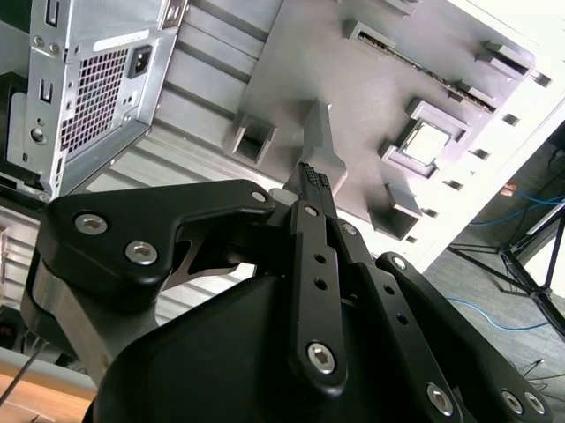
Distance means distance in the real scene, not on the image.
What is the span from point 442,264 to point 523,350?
2.525 ft

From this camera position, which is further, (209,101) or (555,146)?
(555,146)

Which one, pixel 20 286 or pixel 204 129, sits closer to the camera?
pixel 204 129

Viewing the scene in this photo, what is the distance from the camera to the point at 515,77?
0.926 feet

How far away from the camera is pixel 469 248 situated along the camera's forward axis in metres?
1.40

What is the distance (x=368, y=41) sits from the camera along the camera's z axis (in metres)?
0.28

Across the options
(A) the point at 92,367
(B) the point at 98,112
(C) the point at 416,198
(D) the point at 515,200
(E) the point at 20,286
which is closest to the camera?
(A) the point at 92,367

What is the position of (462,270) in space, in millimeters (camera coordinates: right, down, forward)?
(783, 267, 1507)

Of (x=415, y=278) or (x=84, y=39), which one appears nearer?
(x=415, y=278)

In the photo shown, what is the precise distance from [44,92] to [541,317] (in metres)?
2.07

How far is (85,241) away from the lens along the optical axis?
70 mm

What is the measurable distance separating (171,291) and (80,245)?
1.430ft

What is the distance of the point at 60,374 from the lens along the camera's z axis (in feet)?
2.92

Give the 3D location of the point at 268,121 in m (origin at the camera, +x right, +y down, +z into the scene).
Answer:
(-0.013, -0.086, 0.341)

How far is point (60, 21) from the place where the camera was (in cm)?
15.2

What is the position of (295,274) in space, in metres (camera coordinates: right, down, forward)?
(0.003, 0.016, 0.085)

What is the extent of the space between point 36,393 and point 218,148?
2.958ft

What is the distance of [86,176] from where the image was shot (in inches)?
9.72

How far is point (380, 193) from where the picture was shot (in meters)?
0.37

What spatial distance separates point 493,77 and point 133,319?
348 millimetres

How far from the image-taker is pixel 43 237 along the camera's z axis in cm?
7.2

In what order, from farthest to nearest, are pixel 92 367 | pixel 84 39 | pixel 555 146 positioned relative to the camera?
pixel 555 146
pixel 84 39
pixel 92 367
